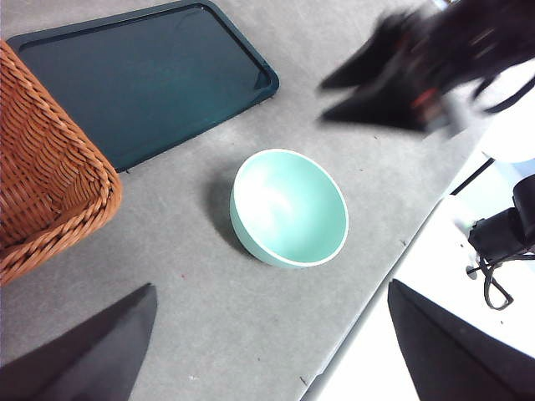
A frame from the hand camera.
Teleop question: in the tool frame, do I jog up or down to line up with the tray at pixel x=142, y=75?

Up

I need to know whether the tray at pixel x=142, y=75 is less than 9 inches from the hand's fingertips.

No

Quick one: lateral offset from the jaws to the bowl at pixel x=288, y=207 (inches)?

Right by 0.6 inches

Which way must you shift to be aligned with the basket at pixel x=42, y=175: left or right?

Left

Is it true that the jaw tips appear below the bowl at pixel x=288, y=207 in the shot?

Yes

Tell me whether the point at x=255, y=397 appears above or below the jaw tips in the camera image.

Below

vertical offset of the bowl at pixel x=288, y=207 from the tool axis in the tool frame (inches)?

Down by 3.3 inches

